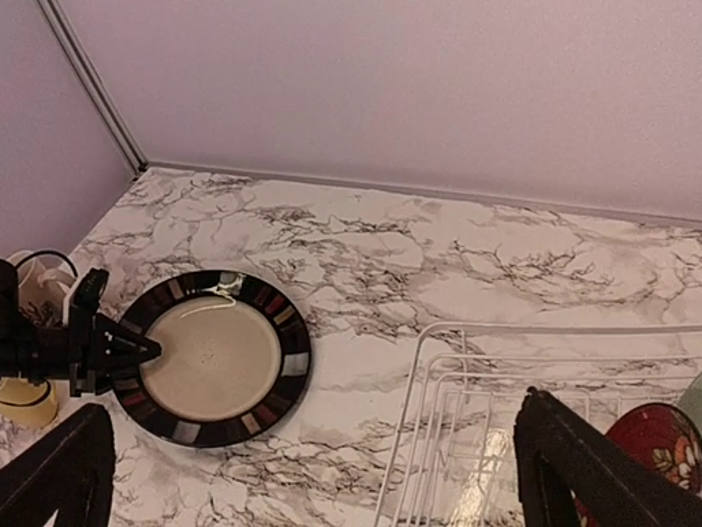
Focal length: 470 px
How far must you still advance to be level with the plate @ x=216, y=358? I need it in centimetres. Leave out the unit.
31.6
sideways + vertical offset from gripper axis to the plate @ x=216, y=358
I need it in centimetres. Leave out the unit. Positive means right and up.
-10.2, -30.1
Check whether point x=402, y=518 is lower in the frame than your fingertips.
yes
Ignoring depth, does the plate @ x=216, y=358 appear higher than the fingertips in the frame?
yes
